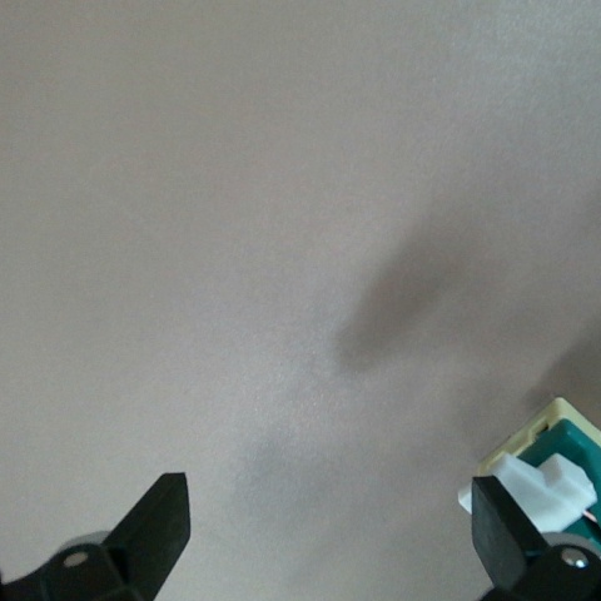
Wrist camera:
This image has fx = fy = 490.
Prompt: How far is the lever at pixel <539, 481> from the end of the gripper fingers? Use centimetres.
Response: 6.7cm

